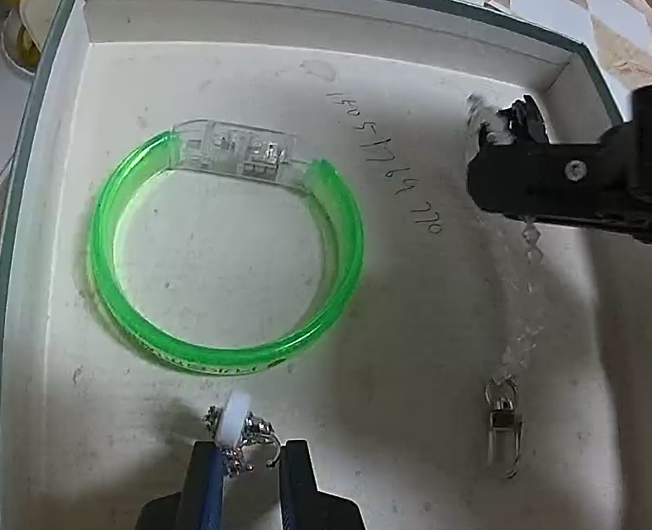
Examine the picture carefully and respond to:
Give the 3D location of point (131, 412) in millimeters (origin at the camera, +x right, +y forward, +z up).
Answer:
(-51, 124, -39)

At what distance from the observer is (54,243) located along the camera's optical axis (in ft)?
0.446

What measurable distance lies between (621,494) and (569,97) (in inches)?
6.48

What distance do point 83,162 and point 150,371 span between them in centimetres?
7.3

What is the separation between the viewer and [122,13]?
0.162m

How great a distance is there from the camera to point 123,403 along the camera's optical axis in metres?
0.125

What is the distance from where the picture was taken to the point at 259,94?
0.573 ft

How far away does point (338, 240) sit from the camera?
0.151 m

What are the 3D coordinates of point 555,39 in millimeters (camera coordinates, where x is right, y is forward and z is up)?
(103, 193, 100)

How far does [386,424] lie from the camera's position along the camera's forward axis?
14.0cm

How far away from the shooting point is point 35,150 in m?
0.121

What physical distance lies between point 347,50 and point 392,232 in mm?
81

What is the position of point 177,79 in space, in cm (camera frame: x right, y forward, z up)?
(-5.1, 17.0, 6.8)

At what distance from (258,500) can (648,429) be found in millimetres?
142

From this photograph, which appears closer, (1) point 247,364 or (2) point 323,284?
(1) point 247,364

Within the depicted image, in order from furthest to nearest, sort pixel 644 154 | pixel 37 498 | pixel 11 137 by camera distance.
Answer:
1. pixel 11 137
2. pixel 37 498
3. pixel 644 154

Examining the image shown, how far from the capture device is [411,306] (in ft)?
0.512

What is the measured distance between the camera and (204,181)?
156 mm

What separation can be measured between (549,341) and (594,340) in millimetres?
24

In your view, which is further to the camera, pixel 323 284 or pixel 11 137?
pixel 11 137

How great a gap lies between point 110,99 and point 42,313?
0.265 ft

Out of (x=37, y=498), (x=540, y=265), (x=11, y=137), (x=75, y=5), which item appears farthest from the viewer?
(x=11, y=137)

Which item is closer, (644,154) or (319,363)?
(644,154)
